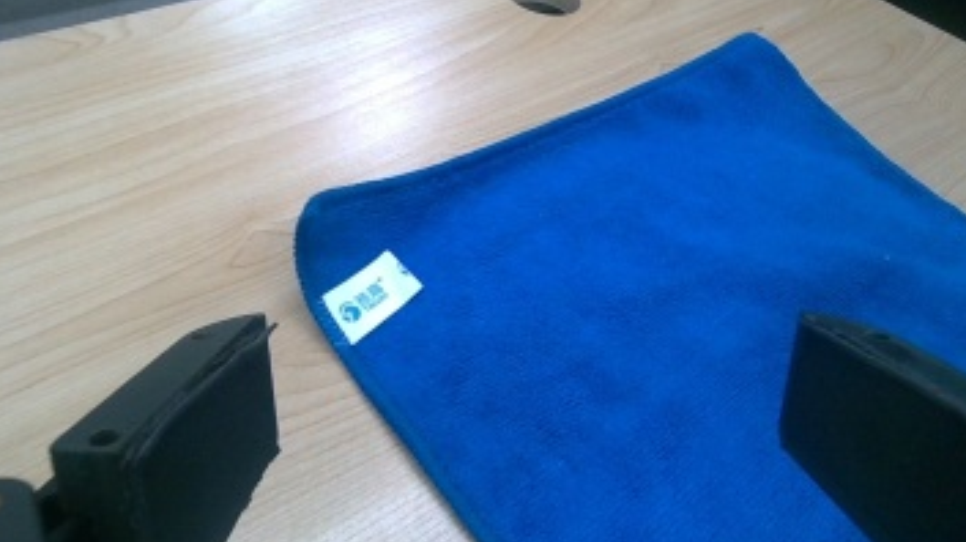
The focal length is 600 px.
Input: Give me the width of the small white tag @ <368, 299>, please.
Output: 20 mm.
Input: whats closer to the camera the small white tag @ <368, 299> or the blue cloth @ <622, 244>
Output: The small white tag.
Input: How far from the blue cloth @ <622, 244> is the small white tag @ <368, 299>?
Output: 112 mm.
